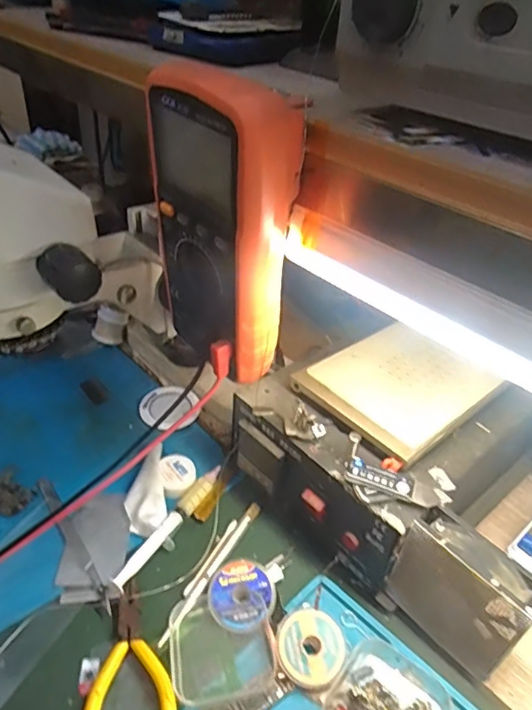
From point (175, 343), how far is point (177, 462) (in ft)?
0.410

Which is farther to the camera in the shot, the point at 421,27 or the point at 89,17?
the point at 89,17

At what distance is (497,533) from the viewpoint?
17.21 inches

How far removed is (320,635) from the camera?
345 mm

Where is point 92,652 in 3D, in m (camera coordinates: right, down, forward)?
(-0.111, 0.192, 0.345)

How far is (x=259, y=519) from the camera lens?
1.416 ft

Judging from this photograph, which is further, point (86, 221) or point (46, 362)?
point (46, 362)

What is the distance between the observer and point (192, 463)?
456 mm

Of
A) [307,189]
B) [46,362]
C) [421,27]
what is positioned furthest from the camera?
[46,362]

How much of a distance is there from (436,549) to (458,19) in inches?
11.00

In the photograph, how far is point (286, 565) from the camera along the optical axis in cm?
39.9

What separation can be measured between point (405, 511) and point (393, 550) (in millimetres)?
29

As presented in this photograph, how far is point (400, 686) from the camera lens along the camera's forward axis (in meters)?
0.334

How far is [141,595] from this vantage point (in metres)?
0.373

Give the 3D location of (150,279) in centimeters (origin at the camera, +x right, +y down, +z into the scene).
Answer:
(-9.7, -6.4, 44.8)

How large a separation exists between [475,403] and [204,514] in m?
0.230

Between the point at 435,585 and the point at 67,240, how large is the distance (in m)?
0.332

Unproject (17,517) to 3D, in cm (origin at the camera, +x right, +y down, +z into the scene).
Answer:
(-19.4, 12.7, 41.7)

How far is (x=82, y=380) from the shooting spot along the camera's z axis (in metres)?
0.558

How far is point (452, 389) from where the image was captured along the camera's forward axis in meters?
0.416

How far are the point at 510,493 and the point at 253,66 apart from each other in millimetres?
405

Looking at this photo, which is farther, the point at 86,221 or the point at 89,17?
the point at 89,17

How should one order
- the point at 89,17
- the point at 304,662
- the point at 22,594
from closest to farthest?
the point at 304,662 → the point at 22,594 → the point at 89,17
